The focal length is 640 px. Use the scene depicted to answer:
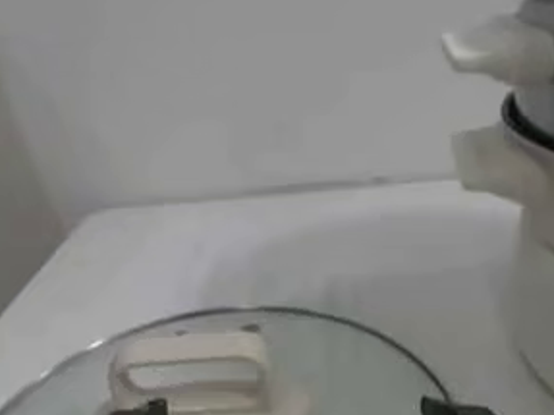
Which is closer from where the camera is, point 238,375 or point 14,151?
point 238,375

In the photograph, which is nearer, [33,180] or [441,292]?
[441,292]

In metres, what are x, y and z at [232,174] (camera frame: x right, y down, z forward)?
(-0.051, -0.036, 0.716)

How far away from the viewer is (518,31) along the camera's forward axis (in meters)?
0.307

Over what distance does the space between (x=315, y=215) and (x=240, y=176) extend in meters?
0.117

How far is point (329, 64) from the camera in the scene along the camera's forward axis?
66.3cm

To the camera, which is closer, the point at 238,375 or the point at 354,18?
the point at 238,375

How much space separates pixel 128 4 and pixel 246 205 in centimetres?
23.7

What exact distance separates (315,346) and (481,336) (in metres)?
0.111

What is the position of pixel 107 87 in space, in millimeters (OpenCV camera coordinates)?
(-184, -128, 693)

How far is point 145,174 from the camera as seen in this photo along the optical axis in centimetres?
72.6

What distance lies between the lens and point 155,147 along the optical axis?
713 millimetres

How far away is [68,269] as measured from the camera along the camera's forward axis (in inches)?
23.26

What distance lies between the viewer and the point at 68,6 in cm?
66.6

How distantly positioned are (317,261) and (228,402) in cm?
23.5

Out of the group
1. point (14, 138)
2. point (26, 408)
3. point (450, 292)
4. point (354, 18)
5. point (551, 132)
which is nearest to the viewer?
point (551, 132)

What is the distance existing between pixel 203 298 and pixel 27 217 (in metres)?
0.352

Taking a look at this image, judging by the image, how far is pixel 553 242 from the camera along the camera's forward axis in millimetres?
323

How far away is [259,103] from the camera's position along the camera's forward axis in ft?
2.242

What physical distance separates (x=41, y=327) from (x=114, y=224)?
206 mm

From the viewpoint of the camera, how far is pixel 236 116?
0.691m

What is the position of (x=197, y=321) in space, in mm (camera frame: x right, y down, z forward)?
(-60, 85, 468)

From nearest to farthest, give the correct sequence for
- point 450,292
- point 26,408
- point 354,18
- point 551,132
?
point 551,132
point 26,408
point 450,292
point 354,18
